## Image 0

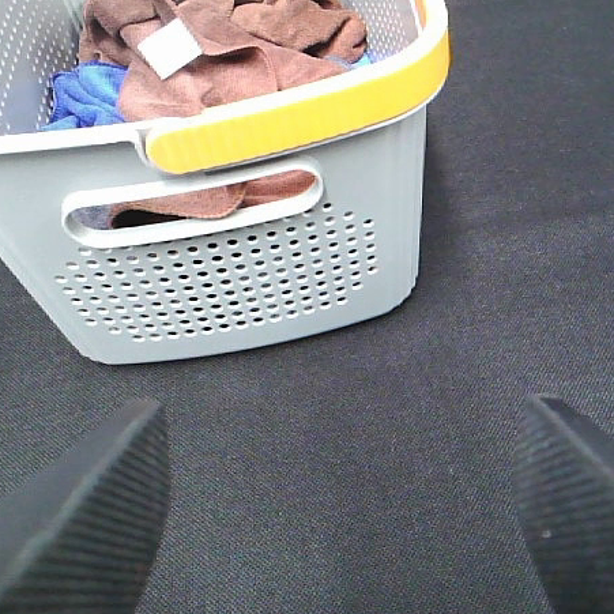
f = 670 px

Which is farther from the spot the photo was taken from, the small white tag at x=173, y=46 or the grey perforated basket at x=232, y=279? The small white tag.
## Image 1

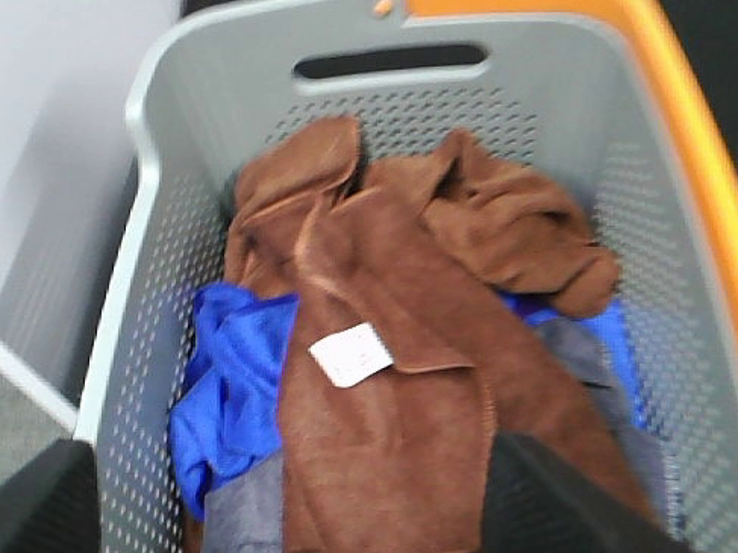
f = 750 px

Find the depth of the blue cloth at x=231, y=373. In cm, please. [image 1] 42.1cm.
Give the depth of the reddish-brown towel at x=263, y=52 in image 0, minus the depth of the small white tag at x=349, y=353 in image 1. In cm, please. 8.0cm.
